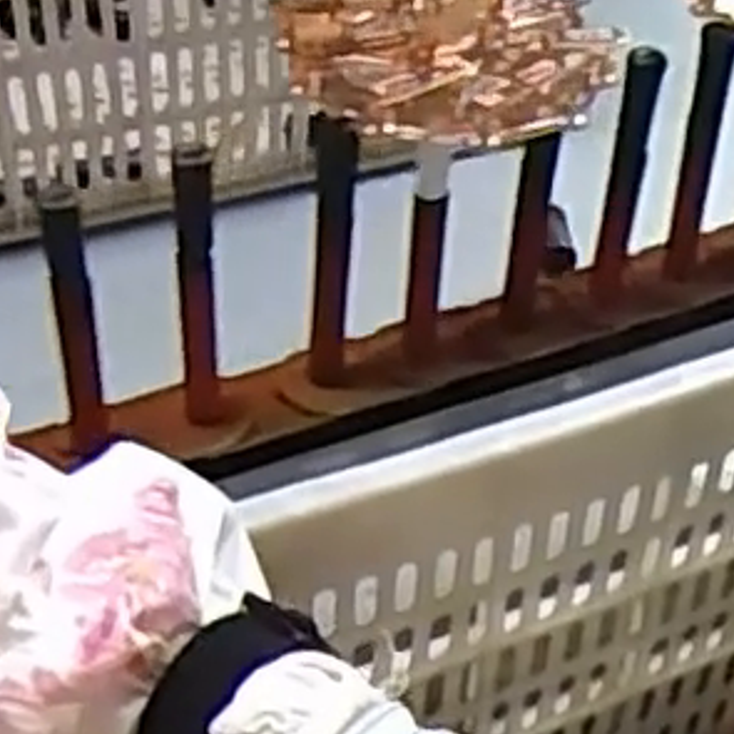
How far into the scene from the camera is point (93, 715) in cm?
37.6

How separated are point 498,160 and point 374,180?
7.2 centimetres

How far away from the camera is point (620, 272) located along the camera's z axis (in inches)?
29.47

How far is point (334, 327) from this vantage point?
692 mm

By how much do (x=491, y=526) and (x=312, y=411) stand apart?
14.0cm

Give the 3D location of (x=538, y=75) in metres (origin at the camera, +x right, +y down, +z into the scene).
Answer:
(0.067, -0.114, 0.572)

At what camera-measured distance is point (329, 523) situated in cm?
52.5

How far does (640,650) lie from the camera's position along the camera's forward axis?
2.239 ft

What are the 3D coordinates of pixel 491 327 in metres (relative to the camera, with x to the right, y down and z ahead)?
(0.060, -0.020, 0.717)

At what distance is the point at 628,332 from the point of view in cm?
72.2

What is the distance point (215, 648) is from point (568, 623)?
0.27 meters

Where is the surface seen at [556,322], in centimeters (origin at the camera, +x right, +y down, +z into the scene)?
(9.3, -2.2, 72.6)

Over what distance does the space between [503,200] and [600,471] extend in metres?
0.30

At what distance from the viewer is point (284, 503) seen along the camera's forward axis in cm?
51.8

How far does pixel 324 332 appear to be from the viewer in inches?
27.37

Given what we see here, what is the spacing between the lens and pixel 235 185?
0.83m

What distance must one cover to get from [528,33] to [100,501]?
0.962 feet
